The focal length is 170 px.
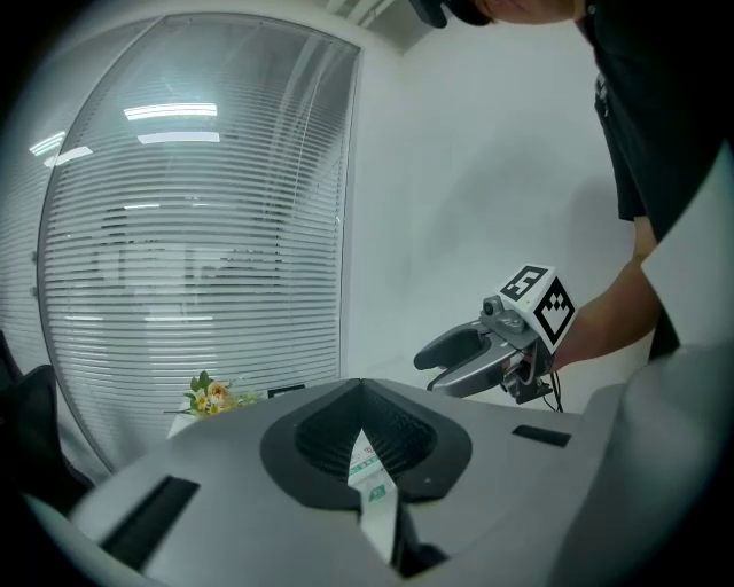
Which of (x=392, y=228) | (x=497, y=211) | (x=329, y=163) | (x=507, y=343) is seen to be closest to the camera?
(x=507, y=343)

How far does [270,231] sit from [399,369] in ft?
2.123

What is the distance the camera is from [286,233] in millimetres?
463

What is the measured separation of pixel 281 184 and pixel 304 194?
0.076 meters

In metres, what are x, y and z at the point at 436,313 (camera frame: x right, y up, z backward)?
(0.255, -0.074, -0.607)

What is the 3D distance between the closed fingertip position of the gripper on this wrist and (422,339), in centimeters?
60.2

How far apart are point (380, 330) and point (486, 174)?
655mm

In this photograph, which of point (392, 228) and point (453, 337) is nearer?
point (453, 337)

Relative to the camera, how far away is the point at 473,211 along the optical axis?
0.467 meters

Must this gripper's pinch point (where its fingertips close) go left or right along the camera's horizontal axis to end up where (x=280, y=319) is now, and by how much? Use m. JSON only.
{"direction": "left", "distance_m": 0.265}

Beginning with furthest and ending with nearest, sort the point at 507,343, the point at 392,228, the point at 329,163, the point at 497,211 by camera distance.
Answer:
the point at 392,228 → the point at 329,163 → the point at 497,211 → the point at 507,343

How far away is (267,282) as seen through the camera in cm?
45.2

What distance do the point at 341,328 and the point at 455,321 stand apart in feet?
1.291

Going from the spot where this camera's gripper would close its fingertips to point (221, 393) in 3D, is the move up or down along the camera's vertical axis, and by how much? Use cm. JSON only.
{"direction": "down", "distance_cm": 14.4}

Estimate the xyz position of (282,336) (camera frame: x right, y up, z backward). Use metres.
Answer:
(-0.257, -0.132, -0.490)

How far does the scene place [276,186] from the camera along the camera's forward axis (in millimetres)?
427

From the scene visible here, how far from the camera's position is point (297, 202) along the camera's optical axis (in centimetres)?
46.8

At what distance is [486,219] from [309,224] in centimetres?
54.1

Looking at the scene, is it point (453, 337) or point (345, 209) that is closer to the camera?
point (453, 337)

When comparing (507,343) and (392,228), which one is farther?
(392,228)

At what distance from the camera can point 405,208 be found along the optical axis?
2.211ft

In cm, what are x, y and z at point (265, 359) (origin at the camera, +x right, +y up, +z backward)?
(-30.9, -20.2, -46.5)

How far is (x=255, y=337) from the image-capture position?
445mm

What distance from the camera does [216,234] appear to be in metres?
0.359

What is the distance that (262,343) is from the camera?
45.7cm

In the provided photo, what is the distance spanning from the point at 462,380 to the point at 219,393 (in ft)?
1.347

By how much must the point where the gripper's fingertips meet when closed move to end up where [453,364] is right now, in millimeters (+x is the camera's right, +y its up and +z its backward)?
(115, -47, -110)
